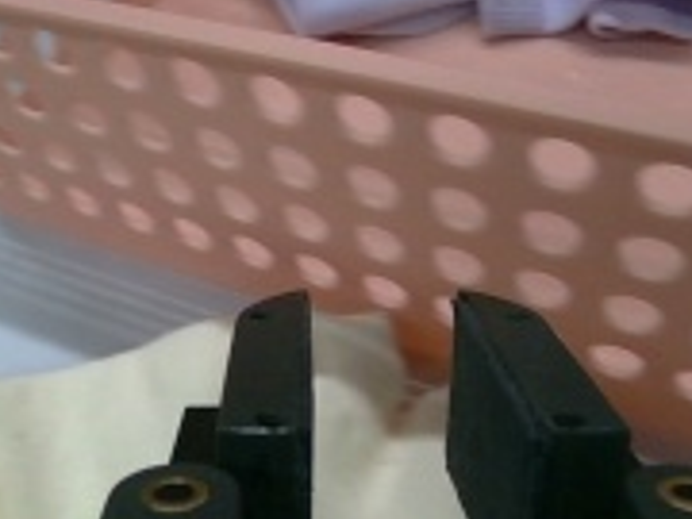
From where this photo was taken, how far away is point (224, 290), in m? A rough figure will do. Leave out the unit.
0.20
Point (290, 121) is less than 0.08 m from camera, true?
No.
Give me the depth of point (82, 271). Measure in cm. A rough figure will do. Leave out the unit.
21
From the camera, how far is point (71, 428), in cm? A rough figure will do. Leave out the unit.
16
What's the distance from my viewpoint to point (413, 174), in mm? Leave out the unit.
133
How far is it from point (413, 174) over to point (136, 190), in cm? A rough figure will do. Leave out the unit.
7
